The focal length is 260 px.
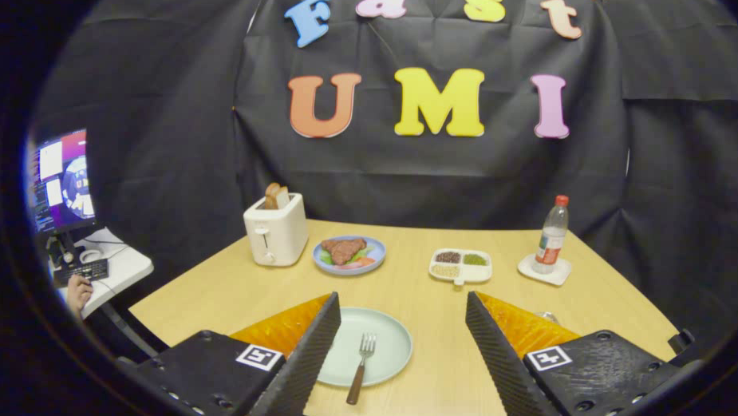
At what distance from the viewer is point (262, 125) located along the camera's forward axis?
0.99 m

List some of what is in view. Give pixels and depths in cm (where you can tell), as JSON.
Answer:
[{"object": "pale green plate", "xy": [389, 344], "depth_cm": 38.1}, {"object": "white toaster", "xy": [276, 228], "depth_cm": 59.8}, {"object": "fork", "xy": [362, 366], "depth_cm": 32.4}, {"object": "wooden table", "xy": [421, 288], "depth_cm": 56.7}, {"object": "white divided dish", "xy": [460, 265], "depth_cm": 61.8}, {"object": "monitor", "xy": [61, 180]}]

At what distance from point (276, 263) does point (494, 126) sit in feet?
2.96

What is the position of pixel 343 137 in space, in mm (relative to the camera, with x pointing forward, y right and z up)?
(982, -107, 314)

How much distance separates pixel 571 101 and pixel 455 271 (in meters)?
0.87

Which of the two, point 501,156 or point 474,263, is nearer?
point 474,263

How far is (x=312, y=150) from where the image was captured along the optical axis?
1.02 meters

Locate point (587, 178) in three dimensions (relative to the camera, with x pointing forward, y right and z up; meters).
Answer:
(0.755, 0.875, 0.113)

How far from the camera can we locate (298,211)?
70.5 centimetres

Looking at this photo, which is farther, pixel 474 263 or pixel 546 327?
pixel 474 263

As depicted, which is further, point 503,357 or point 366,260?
point 366,260

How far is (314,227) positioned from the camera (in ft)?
3.14

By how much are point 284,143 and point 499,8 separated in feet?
3.77

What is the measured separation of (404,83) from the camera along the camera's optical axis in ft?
2.82

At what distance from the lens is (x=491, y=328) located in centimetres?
9.6

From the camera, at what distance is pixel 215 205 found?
0.97 m

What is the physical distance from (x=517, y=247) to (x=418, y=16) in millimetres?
1073

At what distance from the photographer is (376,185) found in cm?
102.3
